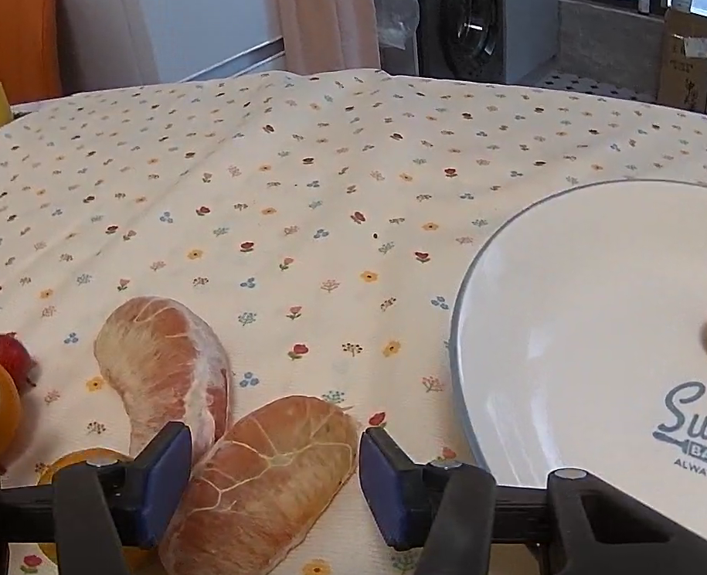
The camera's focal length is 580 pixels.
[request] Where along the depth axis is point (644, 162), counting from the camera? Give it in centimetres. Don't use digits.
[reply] Thirty-two centimetres.
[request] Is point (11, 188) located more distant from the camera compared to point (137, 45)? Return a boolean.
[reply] False
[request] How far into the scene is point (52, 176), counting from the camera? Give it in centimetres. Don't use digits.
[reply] Thirty-six centimetres.
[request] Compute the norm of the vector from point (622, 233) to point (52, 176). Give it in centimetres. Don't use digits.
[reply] Thirty-six centimetres.
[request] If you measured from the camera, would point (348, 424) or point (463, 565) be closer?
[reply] Point (463, 565).
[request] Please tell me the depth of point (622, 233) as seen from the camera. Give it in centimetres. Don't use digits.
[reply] Twenty-two centimetres.
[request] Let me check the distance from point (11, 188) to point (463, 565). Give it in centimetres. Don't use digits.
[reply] Forty-one centimetres.
